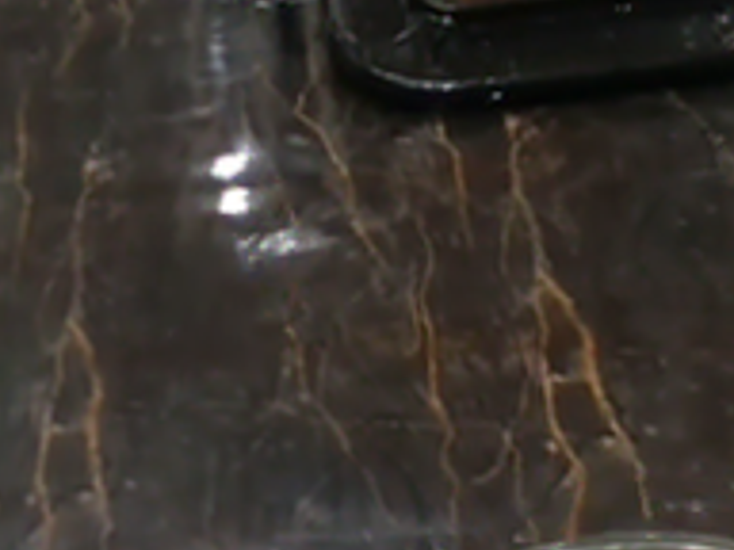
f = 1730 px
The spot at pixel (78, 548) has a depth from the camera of 46.7 centimeters.
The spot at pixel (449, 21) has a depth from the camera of 62.9 centimeters.
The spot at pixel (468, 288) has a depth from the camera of 53.6 centimeters.
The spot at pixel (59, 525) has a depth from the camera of 47.3 centimeters.
